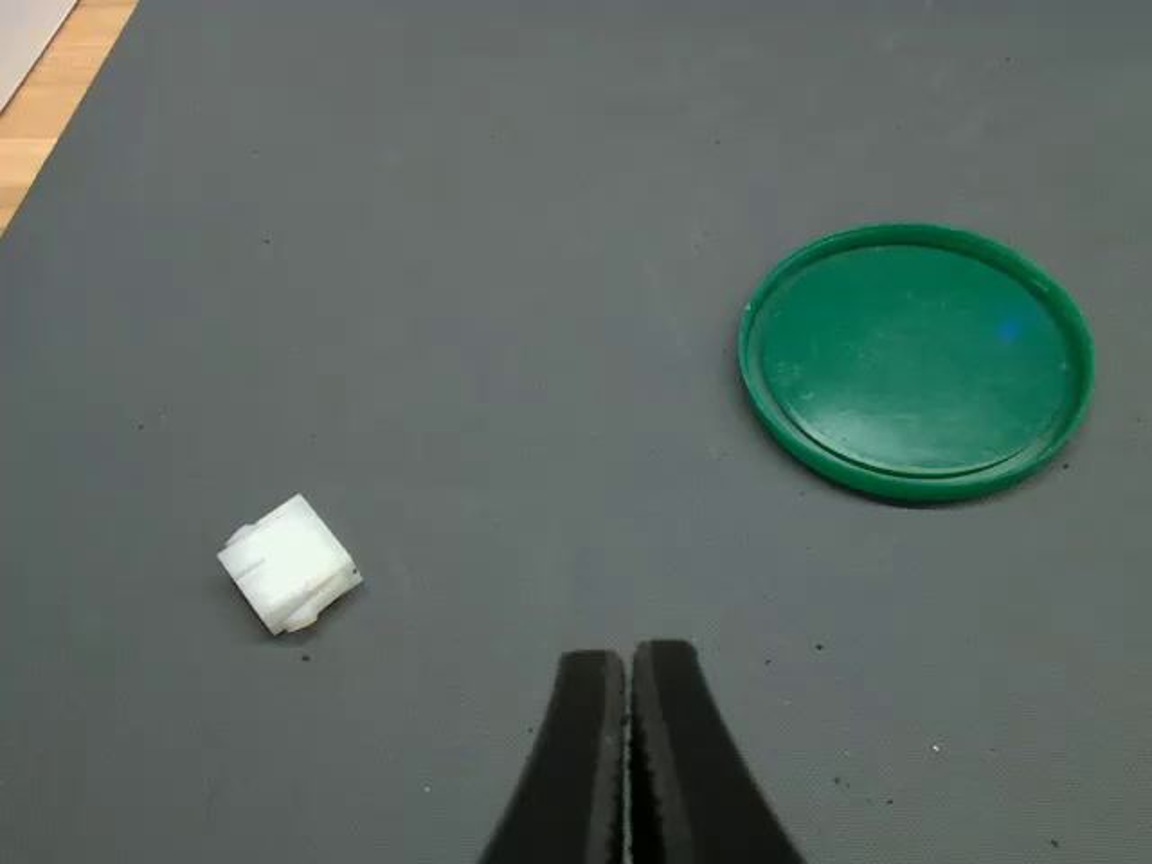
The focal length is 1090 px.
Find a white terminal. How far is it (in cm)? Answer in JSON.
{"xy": [290, 562], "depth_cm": 25.3}
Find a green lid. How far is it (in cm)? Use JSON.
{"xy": [918, 357], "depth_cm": 27.8}
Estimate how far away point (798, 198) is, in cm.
32.0
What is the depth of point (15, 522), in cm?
28.6
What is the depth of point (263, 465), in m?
0.287
